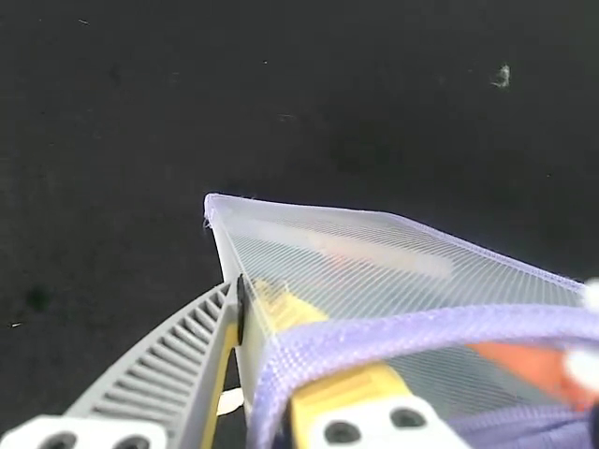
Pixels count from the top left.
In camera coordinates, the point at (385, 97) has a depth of 35.9 centimeters.
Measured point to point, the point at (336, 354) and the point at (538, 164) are 34.6 centimeters apart.
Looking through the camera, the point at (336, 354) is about 9.1 centimeters away.
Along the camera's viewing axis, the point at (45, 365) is 29.4 centimeters out.
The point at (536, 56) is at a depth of 37.9 centimeters.
